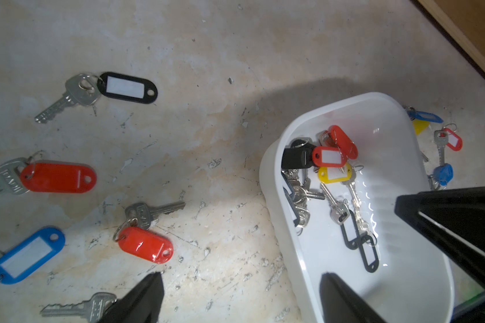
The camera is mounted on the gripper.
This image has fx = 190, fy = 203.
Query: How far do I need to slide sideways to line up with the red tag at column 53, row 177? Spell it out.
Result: Sixteen centimetres left.
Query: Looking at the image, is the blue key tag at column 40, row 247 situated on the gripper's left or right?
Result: Left.
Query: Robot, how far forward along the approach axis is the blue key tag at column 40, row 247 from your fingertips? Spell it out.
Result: Five centimetres.
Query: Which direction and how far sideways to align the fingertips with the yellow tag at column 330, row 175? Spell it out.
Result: Ten centimetres right.
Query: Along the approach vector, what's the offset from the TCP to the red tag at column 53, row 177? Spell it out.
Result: Eight centimetres.
